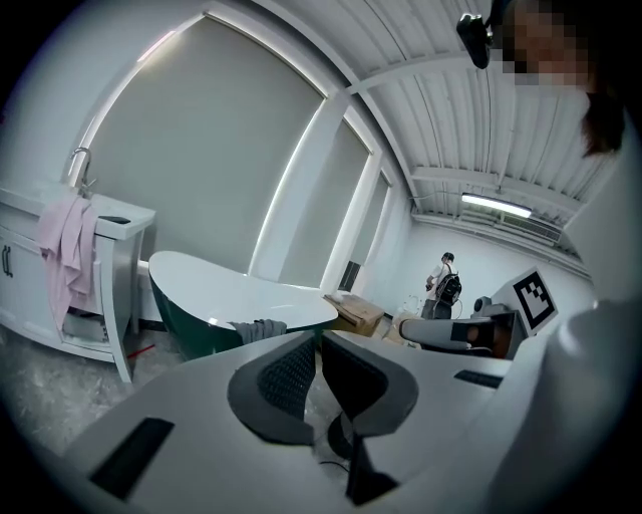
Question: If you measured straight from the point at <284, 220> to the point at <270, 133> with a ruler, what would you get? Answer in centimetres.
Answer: 75.5 centimetres

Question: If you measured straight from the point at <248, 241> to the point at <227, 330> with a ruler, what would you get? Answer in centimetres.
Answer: 93.4 centimetres

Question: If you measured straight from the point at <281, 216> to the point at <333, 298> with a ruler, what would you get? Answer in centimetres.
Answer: 85.3 centimetres

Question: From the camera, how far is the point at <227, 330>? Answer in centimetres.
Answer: Roughly 38.5 centimetres from the viewpoint.

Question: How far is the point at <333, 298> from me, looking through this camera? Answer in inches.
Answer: It's about 53.3 inches away.

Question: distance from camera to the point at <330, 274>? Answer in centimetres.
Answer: Roughly 186.8 centimetres from the viewpoint.

